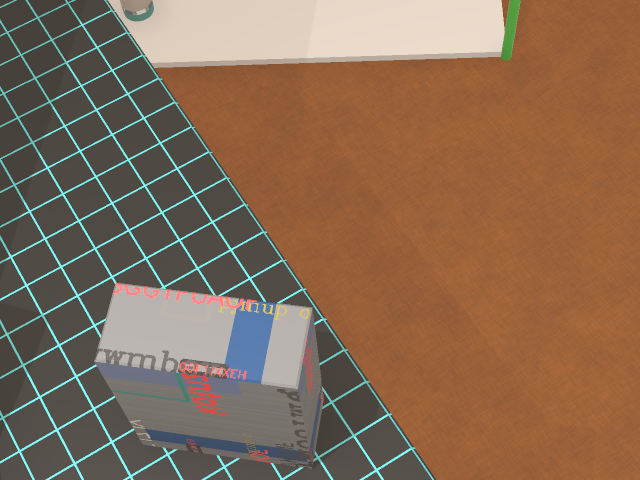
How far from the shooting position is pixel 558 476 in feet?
4.375

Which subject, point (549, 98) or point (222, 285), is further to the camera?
point (549, 98)

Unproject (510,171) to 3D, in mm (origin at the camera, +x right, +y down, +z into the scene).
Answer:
(262, -94, 1538)

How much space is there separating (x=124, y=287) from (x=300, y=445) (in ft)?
0.305

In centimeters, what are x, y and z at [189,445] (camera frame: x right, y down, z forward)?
(-5.2, 8.3, 44.9)

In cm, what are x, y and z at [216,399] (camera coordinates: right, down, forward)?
(-3.6, 5.6, 39.4)

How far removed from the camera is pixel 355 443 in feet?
1.495

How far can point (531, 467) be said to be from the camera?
134.0cm

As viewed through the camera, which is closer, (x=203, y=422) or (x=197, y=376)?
(x=197, y=376)

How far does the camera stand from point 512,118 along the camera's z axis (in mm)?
1580

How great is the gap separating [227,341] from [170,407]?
0.047 metres

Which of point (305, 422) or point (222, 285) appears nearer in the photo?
point (305, 422)

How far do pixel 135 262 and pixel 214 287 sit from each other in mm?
38

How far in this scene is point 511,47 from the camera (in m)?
1.603

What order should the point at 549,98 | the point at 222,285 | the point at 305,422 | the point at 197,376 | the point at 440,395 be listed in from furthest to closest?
the point at 549,98 → the point at 440,395 → the point at 222,285 → the point at 305,422 → the point at 197,376

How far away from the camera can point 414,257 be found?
1482mm

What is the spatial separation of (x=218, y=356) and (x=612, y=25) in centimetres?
140.0

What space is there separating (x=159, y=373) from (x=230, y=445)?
0.072m

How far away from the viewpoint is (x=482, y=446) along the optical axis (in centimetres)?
135.5

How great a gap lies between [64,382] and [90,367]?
0.041 ft

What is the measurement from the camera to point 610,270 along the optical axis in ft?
4.788

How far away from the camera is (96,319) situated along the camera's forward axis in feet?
1.600

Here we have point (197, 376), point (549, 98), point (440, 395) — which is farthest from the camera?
point (549, 98)
